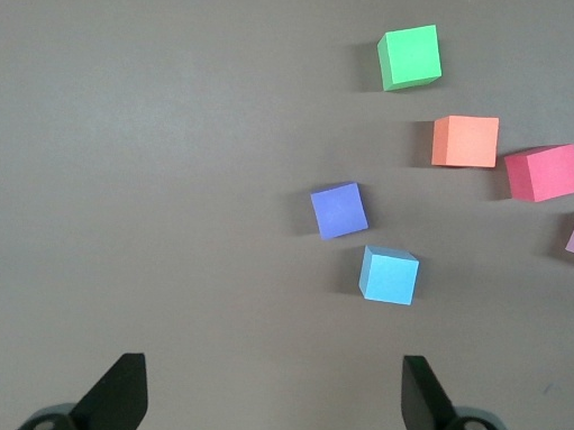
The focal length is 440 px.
the blue cube @ 336,204 width estimate (centimetres): 6.0
the orange block @ 463,138 width across (centimetres): 7.7
lens-to-blue block @ 389,275 distance (centimetres): 55.0
lens-to-orange block @ 463,138 distance (centimetres): 53.4
measured depth of the blue cube @ 336,204 (centimetres): 54.4
